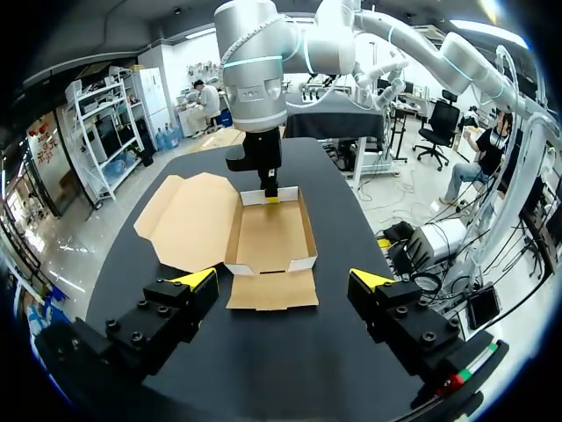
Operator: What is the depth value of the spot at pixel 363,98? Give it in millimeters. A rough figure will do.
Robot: 1669
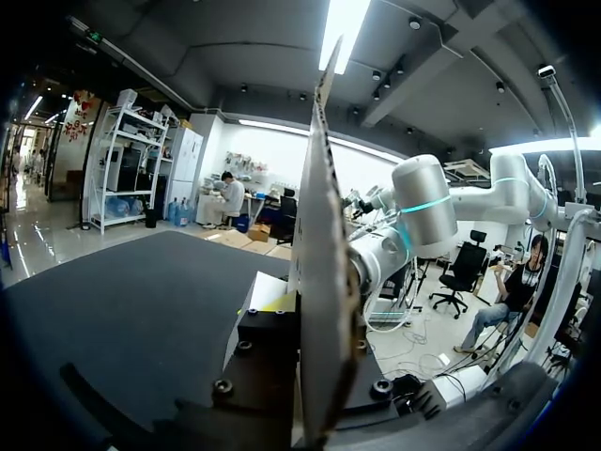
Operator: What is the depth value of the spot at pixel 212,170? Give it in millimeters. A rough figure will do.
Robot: 4745
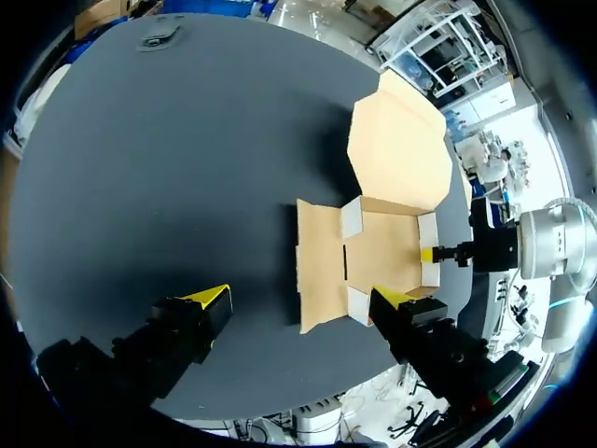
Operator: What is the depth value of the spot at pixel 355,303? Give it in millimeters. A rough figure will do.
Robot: 210
